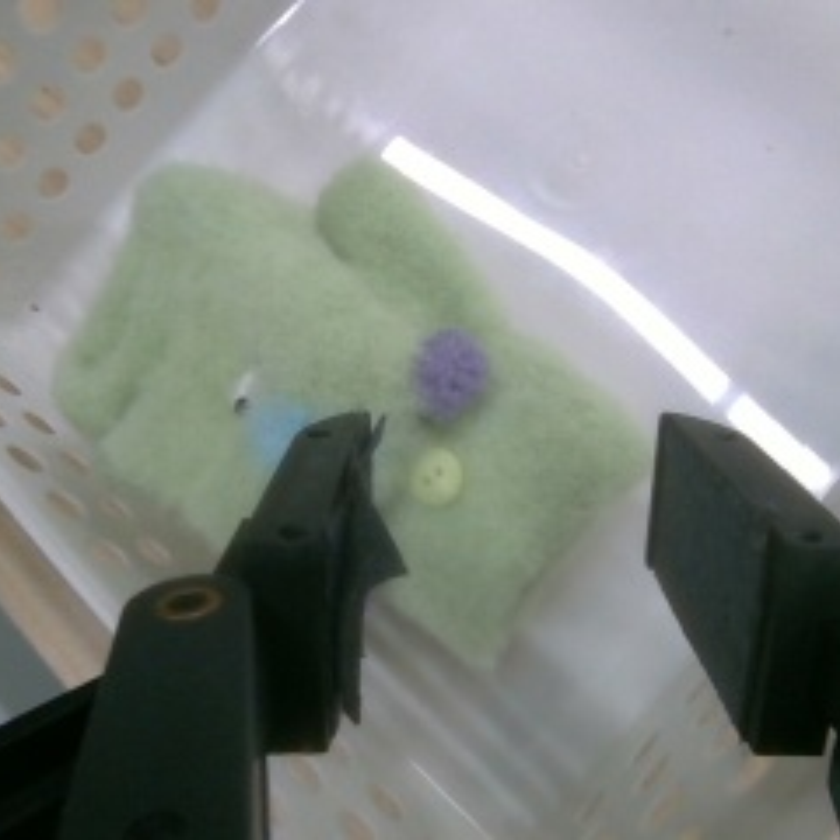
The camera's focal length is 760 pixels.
- What is the true 3D distance from the yellow button at [435, 481] to the white perforated basket at [824, 211], in centimetres? No need to be exact. Number only.
= 11
- i need the depth for the white perforated basket
Use centimetres. No need to be exact. Number only.
= 18
